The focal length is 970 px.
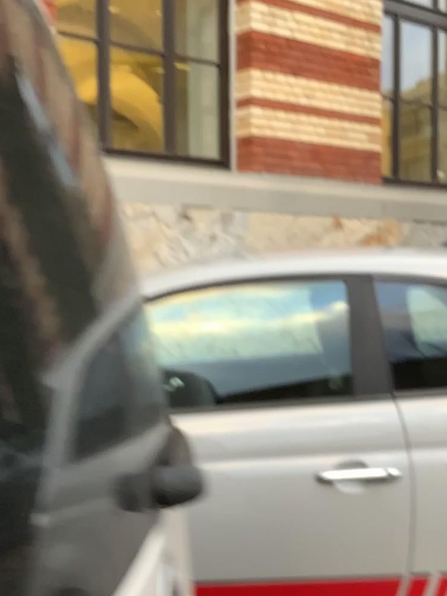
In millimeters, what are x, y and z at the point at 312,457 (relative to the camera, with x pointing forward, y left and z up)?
(2744, -253, -455)

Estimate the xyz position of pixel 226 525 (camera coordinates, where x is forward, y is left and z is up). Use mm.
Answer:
(2711, -10, -641)

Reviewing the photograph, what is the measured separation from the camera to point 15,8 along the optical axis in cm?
86

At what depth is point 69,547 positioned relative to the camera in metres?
0.73

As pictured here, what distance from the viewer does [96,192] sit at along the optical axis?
3.26 ft

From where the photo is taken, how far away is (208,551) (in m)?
2.74

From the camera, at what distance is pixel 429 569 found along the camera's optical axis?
2.73 metres

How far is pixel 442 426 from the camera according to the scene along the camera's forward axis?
276 cm

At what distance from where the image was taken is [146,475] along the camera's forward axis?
3.08ft

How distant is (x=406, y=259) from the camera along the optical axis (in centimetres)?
291

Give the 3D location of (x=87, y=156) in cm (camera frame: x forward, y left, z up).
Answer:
(104, 15, 15)

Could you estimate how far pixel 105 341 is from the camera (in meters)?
0.89
